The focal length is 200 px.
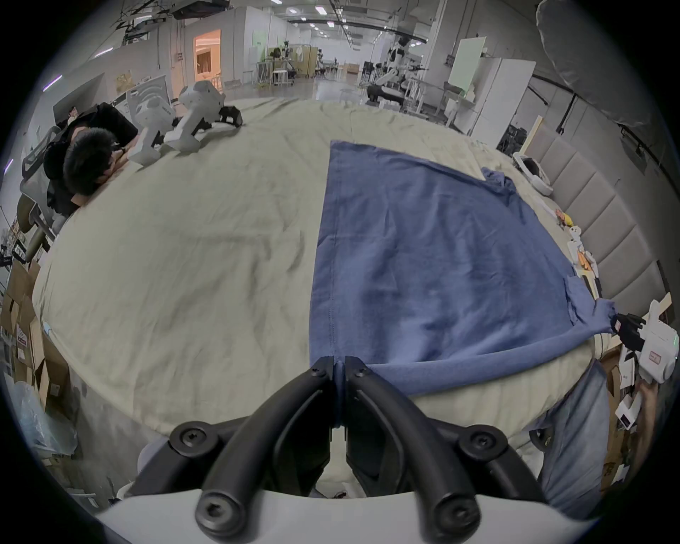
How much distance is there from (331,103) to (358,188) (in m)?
0.681

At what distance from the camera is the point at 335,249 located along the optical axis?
217mm

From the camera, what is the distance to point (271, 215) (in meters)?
0.236

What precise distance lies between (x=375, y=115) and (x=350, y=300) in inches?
29.73

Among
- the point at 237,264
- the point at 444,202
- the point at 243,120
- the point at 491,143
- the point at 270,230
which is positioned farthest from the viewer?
the point at 491,143

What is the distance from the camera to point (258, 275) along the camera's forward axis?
190 mm

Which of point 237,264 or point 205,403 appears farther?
point 237,264

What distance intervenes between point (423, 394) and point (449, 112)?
4.923 m

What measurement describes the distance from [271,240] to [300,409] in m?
0.185

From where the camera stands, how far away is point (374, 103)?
275.2 cm

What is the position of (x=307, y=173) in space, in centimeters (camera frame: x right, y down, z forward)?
(-5.1, -15.9, 29.4)

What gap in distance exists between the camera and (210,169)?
0.289 meters

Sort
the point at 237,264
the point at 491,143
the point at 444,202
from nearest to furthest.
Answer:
the point at 237,264
the point at 444,202
the point at 491,143

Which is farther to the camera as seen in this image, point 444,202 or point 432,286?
point 444,202

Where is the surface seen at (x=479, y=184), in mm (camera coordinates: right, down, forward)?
(342, -217, 386)

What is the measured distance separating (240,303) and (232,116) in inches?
21.26

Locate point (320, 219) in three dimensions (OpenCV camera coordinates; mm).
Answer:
(-24, -65, 240)

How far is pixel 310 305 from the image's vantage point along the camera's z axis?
18.1 centimetres

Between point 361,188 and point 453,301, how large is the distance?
0.207 m

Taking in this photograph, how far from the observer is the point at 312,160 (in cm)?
32.1

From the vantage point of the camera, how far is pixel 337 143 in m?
0.373

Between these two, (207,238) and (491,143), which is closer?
(207,238)

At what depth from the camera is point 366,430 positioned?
0.067 m
